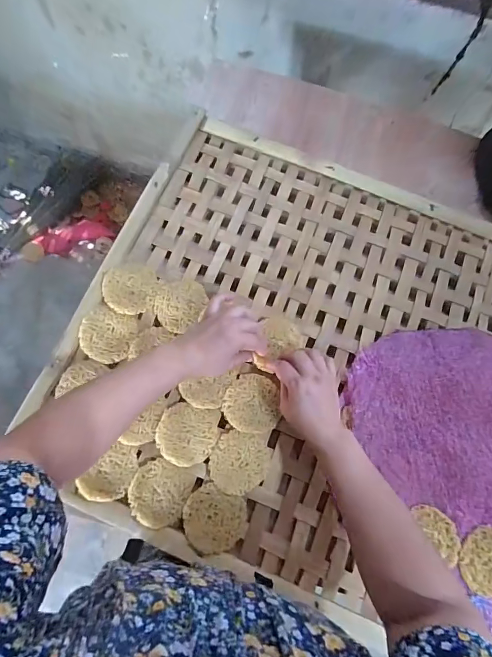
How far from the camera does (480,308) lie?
0.570m

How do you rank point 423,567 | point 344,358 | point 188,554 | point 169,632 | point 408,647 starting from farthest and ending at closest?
point 344,358 → point 188,554 → point 423,567 → point 408,647 → point 169,632

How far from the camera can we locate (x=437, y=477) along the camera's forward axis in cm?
49.4

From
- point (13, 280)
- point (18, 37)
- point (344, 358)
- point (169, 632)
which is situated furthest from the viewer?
point (13, 280)

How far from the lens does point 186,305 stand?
1.761ft

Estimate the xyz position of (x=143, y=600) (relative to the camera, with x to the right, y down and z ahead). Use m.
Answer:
(-0.074, 0.196, 0.271)

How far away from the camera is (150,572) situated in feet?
1.044

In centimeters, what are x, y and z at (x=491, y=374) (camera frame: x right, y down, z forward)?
(35.0, 6.5, 53.4)

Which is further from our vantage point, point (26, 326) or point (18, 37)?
point (26, 326)

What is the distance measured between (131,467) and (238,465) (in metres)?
0.138

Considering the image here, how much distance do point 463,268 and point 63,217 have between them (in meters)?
1.333

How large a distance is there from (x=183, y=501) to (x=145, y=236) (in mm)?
381

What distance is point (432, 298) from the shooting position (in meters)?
0.568

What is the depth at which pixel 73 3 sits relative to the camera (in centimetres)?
88.9

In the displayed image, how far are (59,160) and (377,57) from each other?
3.869ft

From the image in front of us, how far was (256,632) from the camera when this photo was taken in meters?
0.288

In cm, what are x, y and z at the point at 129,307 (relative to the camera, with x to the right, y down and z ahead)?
(-16.5, -2.9, 53.1)

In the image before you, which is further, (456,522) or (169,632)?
(456,522)

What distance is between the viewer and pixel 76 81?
111.9 cm

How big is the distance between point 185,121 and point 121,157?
90.3 centimetres

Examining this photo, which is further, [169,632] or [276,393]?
[276,393]

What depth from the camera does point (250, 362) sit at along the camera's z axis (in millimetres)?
522

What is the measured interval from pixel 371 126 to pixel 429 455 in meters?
0.568
